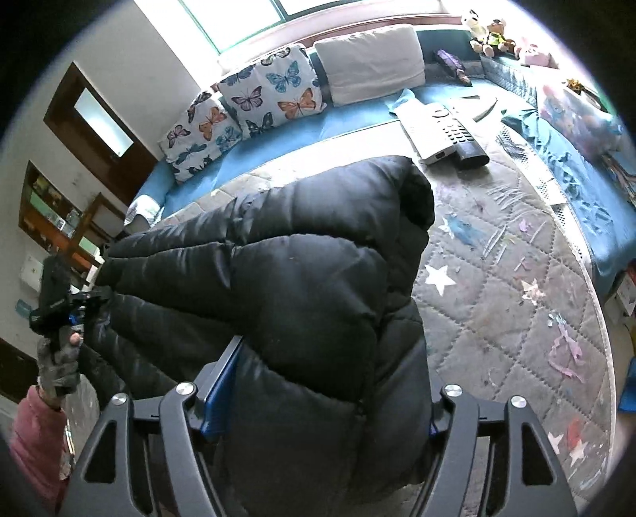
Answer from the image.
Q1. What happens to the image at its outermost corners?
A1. The corners darken to black, as with a wide-angle lens.

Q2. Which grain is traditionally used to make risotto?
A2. Rice

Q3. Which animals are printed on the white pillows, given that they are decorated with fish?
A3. The pillows are decorated with butterflies, not fish.

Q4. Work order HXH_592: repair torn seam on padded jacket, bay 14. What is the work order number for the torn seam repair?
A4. HXH_592

Q5. Please tell me the depth of point [438, 255] as seen from the camera. In centimetres, please.
A5. about 20.0 cm

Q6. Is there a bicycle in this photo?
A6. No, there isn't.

